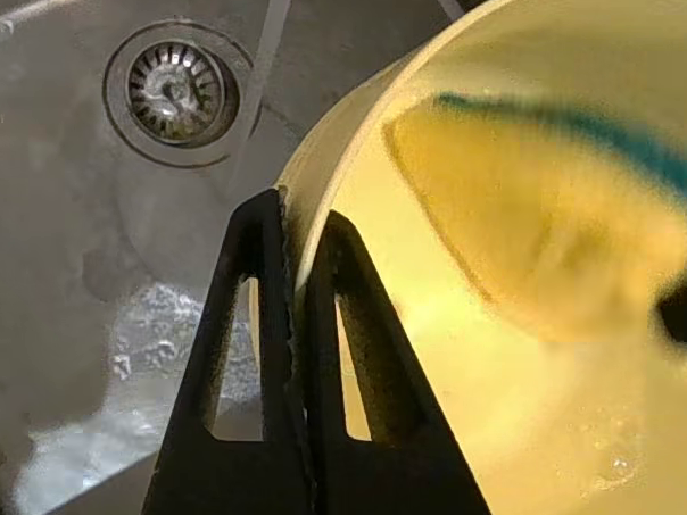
further back: the sponge located at (553, 197) or the yellow bowl located at (563, 38) = The sponge
which farther pixel (454, 329) vs pixel (18, 209) = Pixel (18, 209)
camera range to pixel (527, 64) = 6.5 inches
pixel (210, 224) or pixel (249, 512) farther away = Pixel (210, 224)
lens-to-pixel (630, 93) distance = 6.5 inches
lens-to-pixel (652, 100) distance = 6.5 inches
